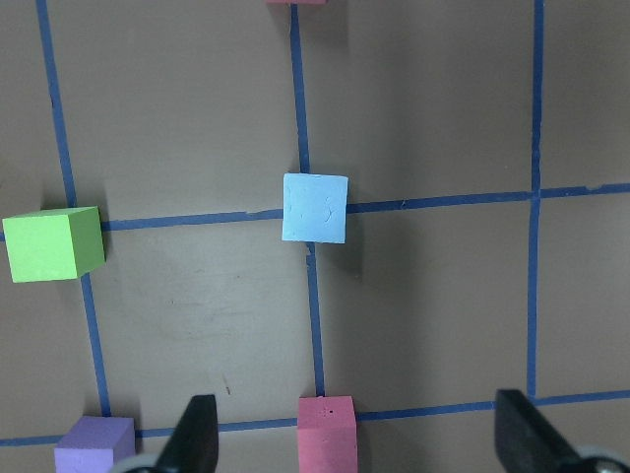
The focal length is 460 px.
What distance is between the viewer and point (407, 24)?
44.5cm

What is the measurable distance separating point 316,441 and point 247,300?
160mm

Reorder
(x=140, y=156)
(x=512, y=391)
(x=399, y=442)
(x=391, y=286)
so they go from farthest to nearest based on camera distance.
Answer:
(x=399, y=442)
(x=391, y=286)
(x=140, y=156)
(x=512, y=391)

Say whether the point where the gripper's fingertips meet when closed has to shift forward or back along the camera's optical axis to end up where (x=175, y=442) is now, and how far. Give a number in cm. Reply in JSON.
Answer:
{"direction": "back", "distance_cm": 4.5}

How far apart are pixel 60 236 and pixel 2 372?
0.206 metres

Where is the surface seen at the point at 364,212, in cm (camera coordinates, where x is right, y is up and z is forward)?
(4.9, 2.7, 47.8)

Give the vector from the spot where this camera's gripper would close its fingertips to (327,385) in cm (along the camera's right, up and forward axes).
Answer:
(-0.2, -10.8, 35.1)

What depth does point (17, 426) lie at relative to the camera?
20.10 inches

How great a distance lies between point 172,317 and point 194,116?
8.38 inches

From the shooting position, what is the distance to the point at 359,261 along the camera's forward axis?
19.18 inches

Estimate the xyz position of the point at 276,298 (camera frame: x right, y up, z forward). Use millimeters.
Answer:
(-45, -64, 492)

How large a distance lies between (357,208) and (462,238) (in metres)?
0.116

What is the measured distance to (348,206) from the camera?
18.73 inches

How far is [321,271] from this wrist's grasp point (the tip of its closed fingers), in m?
0.329

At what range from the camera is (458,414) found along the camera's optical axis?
1.713 feet

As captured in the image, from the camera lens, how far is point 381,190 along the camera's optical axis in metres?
0.474

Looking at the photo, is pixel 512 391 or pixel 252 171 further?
pixel 252 171

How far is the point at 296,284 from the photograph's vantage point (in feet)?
1.607

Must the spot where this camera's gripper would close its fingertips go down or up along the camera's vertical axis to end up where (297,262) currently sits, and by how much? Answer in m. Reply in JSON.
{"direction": "up", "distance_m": 0.032}

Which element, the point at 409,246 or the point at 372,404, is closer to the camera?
the point at 409,246

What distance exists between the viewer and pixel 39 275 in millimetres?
416

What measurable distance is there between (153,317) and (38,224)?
0.485 feet

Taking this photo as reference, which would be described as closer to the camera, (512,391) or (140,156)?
(512,391)

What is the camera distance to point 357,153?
0.467 meters

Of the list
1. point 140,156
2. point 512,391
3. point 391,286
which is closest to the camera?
point 512,391

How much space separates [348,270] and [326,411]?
0.494ft

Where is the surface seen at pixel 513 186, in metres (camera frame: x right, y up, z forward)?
(0.204, 0.054, 0.477)
